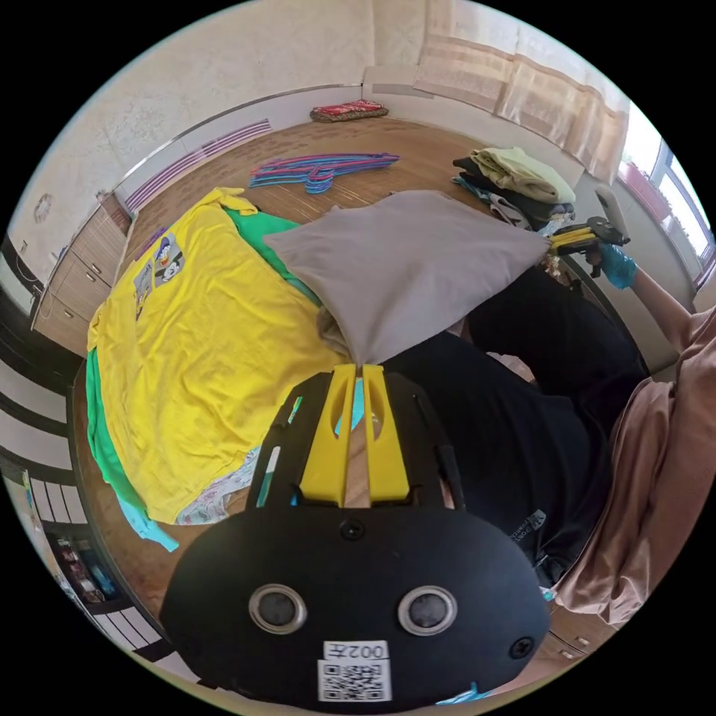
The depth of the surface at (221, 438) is 253 millimetres.
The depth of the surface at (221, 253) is 304 millimetres.
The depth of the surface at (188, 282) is 313 millimetres.
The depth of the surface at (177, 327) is 284 millimetres.
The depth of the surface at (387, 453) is 73 millimetres.
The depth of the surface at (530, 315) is 309 millimetres.
